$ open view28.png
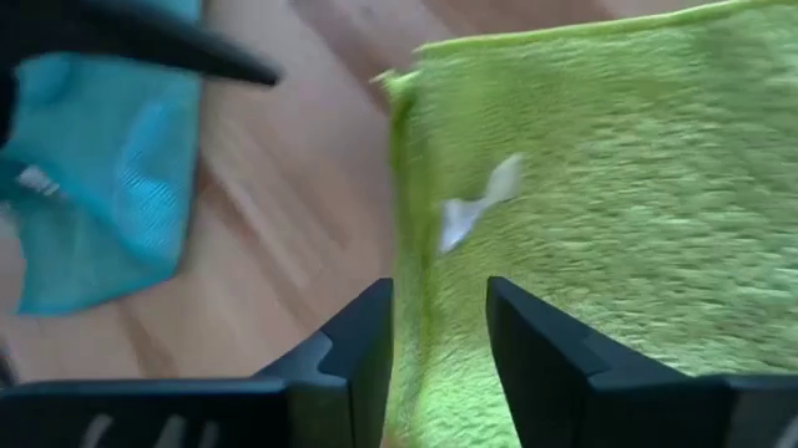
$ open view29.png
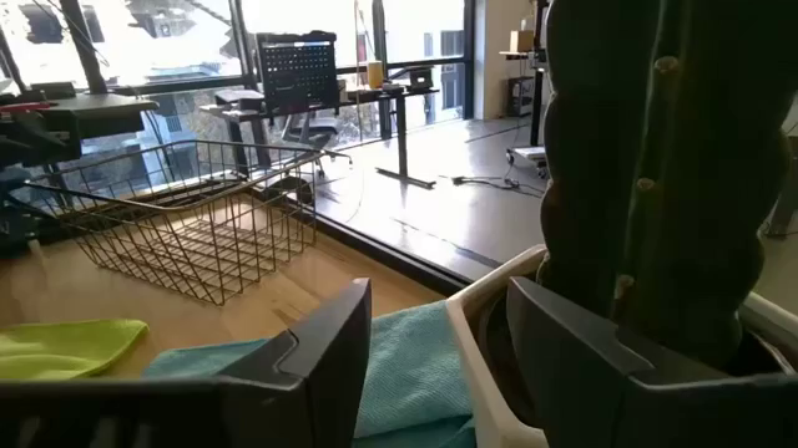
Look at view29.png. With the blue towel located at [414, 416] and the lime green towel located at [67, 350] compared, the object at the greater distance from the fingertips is the lime green towel.
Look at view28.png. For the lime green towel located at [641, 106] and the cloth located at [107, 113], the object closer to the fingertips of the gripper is the lime green towel.
